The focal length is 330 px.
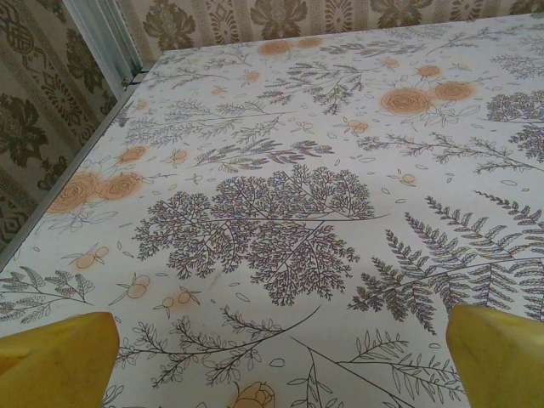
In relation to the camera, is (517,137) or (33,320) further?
(517,137)

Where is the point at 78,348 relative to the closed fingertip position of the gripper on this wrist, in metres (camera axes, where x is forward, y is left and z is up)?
(-0.015, 0.049, 0.000)

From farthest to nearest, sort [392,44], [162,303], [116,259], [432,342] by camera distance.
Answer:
1. [392,44]
2. [116,259]
3. [162,303]
4. [432,342]

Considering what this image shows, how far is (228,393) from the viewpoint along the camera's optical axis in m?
0.15

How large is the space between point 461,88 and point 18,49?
0.41 metres

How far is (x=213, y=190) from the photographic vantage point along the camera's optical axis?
0.780 ft

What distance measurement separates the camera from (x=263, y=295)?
178 millimetres

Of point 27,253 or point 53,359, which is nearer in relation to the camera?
point 53,359

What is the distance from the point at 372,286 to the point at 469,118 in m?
0.17

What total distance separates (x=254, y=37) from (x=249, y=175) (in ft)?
0.86

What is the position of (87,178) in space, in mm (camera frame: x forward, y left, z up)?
(270, 153, 21)

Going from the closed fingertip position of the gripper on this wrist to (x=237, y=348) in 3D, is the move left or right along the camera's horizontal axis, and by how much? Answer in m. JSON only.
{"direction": "left", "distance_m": 0.020}

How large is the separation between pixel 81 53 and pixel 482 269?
0.46 meters

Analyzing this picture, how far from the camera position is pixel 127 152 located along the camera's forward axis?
0.939 ft

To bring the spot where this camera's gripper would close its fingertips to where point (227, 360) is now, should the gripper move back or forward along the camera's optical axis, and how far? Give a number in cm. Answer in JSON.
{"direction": "forward", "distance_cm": 6.4}

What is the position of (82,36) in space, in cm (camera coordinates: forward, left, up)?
(39.8, 23.4, 20.4)

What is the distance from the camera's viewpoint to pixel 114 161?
0.28 metres

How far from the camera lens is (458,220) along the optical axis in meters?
0.19

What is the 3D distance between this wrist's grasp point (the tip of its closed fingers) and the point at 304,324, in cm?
7.6

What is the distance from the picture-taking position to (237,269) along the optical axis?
19.1 cm

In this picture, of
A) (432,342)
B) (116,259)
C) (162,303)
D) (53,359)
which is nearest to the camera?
(53,359)

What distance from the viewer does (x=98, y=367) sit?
8.6 cm

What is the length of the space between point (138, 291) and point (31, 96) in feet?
0.89

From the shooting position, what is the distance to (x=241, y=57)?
1.257ft

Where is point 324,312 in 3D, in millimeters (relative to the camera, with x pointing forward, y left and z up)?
(167, -25, -54)

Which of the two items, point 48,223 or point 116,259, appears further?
point 48,223

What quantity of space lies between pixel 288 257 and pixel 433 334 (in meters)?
0.08
